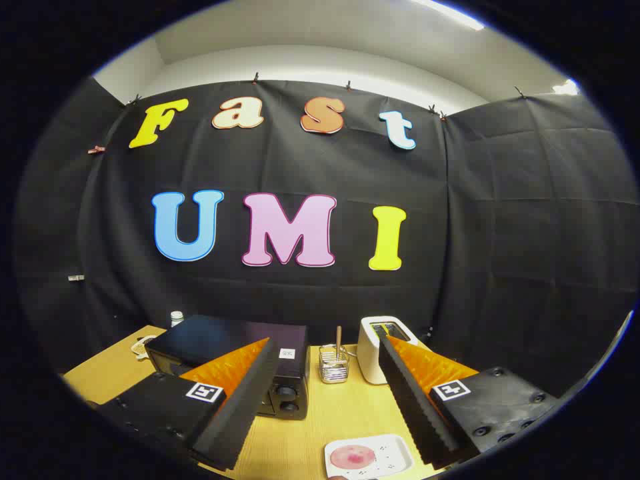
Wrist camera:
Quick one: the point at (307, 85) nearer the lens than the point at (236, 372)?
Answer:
no
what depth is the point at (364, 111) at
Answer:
0.909 metres
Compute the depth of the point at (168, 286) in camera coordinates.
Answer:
0.727 metres
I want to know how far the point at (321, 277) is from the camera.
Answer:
0.848 metres
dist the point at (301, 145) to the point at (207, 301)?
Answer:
0.831 metres
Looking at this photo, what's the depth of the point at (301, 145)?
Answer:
0.846 metres
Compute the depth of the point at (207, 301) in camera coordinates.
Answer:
0.759 metres
